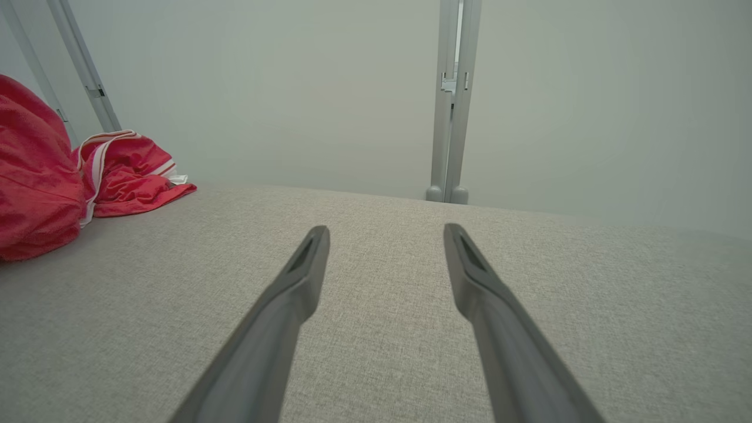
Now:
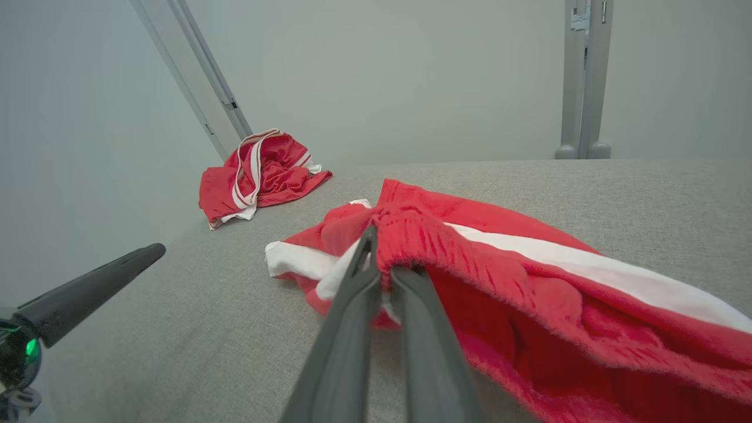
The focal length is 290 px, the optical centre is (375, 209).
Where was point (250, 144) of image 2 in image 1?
[96, 144]
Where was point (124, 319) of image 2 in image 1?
out of view
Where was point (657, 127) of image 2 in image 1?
[500, 180]
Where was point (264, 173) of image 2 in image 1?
[109, 178]
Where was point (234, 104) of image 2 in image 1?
[101, 92]
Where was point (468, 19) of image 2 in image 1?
[359, 60]
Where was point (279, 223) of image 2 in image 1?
[113, 238]
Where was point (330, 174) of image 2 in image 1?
[193, 187]
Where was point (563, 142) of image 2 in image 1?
[432, 183]
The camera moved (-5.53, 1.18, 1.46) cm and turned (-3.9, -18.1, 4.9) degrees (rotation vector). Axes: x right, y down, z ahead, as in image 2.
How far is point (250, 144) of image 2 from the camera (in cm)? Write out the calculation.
Match in image 1: (96, 144)
Lens distortion: too large to triangulate
Depth ≈ 49.9 cm
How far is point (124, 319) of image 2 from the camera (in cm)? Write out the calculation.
Match in image 1: out of view, so can't triangulate
Depth ≈ 32.8 cm
